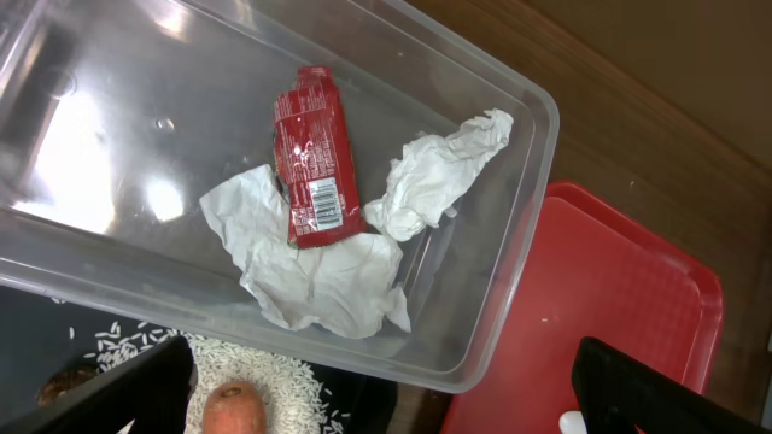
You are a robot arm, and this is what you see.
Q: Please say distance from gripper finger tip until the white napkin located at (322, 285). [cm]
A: 17.1 cm from the fingertips.
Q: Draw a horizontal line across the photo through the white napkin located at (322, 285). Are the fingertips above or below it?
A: In the photo, the fingertips are below the white napkin located at (322, 285).
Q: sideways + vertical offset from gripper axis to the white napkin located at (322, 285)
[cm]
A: To center the white napkin located at (322, 285) on the tool axis, the gripper moves 4.2 cm to the left and 8.2 cm down.
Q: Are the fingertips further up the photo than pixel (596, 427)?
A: Yes.
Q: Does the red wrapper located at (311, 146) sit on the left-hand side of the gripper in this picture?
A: yes
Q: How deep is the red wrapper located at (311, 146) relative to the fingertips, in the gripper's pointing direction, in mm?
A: The red wrapper located at (311, 146) is 173 mm ahead.
